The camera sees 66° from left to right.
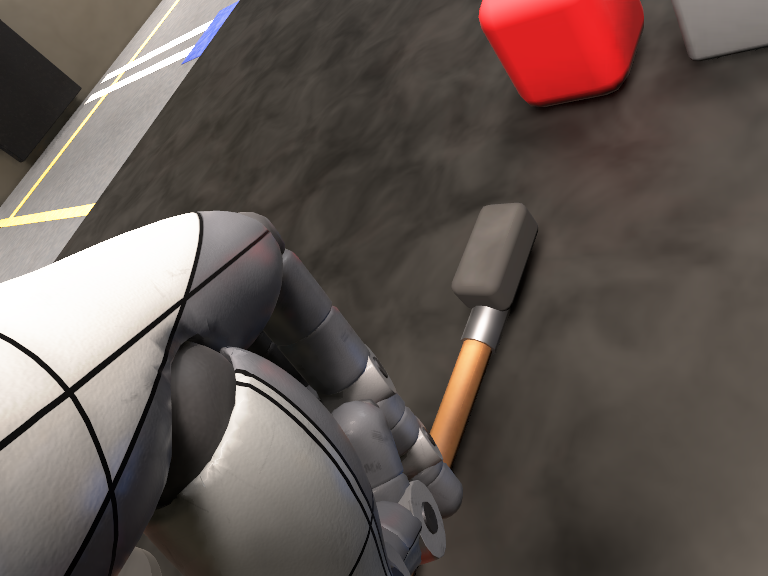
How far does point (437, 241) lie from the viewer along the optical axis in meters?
0.405

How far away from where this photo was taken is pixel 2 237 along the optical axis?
503.1 cm

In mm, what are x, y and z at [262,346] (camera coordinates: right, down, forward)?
(-33, 16, 162)

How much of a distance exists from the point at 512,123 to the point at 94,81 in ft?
23.305

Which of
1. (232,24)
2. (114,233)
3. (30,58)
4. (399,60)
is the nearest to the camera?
(399,60)

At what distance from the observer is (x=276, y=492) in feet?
0.275

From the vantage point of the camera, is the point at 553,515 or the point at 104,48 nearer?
the point at 553,515

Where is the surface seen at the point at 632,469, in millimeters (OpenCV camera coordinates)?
(105, 77, 252)

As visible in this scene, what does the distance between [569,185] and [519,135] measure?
0.236 ft

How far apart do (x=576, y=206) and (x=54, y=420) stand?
33.0 cm

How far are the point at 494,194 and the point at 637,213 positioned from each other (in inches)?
3.98

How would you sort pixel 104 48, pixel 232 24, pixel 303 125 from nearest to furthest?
pixel 303 125
pixel 232 24
pixel 104 48

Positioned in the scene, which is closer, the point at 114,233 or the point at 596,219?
the point at 596,219

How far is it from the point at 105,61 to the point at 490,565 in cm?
740.9

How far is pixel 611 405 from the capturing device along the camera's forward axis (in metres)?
0.272

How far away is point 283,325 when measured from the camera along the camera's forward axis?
14.5 cm

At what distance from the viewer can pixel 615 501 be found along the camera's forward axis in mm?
249

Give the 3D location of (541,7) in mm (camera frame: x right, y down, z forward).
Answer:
(90, -160, 340)

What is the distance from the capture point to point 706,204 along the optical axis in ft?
0.985

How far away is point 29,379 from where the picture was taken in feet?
0.205

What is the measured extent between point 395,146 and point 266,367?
0.434m

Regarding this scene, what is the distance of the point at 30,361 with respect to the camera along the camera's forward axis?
6.4 centimetres

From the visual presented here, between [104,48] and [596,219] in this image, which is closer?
[596,219]
